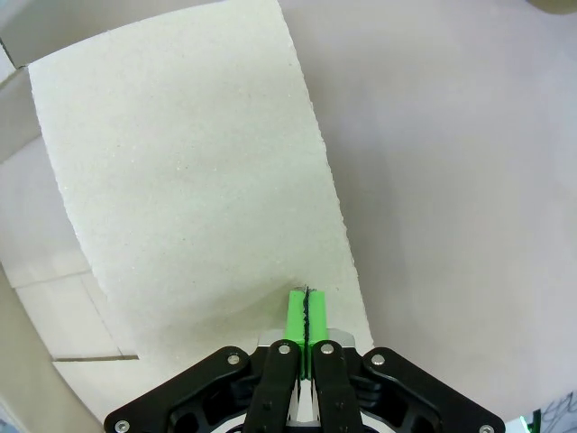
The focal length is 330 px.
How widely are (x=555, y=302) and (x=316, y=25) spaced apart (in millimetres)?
310

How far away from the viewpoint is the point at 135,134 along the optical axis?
0.399ft

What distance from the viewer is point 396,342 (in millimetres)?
246

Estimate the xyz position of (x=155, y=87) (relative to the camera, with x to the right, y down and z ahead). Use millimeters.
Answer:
(-55, -56, 119)

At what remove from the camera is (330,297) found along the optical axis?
0.161m

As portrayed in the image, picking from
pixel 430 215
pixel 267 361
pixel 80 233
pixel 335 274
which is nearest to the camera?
pixel 267 361

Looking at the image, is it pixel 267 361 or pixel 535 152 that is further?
pixel 535 152

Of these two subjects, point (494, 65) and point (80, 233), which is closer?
point (80, 233)

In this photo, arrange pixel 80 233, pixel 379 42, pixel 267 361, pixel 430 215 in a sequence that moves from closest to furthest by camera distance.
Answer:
pixel 267 361 → pixel 80 233 → pixel 379 42 → pixel 430 215

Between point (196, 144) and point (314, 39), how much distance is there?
11.3cm

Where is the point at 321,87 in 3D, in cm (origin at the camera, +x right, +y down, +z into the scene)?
(2.0, -8.6, 19.3)

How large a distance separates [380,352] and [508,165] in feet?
0.594

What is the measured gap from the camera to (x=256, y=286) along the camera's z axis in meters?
0.152

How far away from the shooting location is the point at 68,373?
297 millimetres

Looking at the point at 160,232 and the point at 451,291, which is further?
the point at 451,291

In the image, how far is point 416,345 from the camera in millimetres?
246

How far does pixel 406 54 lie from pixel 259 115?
0.119m

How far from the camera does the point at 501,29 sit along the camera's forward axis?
6.55 inches

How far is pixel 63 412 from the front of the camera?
0.272 m

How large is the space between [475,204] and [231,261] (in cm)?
17.4

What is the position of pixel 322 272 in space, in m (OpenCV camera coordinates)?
(0.016, 0.024, 0.157)

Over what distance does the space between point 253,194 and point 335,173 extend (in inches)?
3.36

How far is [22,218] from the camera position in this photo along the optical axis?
0.788ft
